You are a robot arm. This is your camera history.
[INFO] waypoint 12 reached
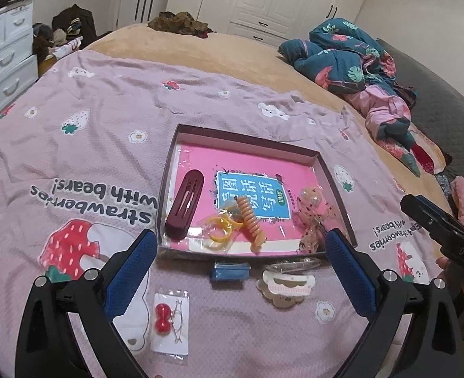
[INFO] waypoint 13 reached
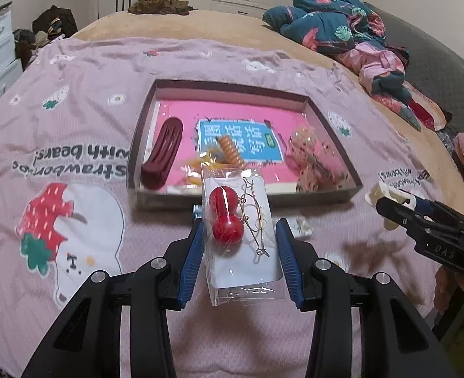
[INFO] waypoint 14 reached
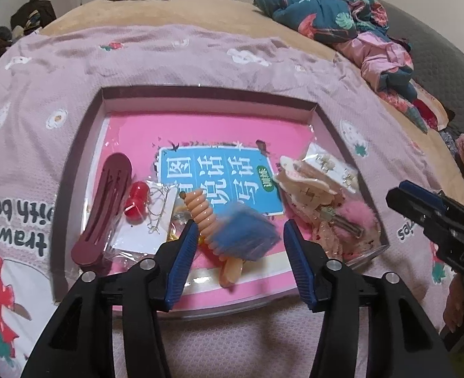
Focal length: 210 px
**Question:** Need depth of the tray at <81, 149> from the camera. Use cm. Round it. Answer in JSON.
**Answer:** {"estimate_cm": 16}

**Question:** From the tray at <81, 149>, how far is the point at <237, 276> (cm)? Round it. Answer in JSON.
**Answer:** {"estimate_cm": 18}

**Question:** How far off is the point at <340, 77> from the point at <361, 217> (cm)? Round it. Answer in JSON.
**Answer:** {"estimate_cm": 51}

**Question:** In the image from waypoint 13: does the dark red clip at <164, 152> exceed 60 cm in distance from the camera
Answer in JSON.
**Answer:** {"estimate": false}

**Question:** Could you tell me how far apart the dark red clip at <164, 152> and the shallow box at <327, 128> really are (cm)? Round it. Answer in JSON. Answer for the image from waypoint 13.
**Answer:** {"estimate_cm": 28}

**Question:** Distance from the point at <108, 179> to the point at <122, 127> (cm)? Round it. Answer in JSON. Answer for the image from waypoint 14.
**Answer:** {"estimate_cm": 8}

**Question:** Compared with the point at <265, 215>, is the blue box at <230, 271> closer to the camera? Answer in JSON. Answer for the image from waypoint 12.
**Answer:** {"estimate": true}

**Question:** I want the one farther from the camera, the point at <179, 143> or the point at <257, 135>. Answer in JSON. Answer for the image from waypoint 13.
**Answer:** {"estimate": "point at <257, 135>"}

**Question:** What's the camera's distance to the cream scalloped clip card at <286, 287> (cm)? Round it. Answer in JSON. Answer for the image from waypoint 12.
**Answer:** {"estimate_cm": 24}

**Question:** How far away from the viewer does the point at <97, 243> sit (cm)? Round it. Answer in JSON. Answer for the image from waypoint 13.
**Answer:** {"estimate_cm": 18}

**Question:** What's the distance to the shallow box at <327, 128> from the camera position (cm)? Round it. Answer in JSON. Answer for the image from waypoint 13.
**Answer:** {"estimate_cm": 33}

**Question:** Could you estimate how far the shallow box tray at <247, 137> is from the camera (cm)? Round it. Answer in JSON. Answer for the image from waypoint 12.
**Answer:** {"estimate_cm": 39}

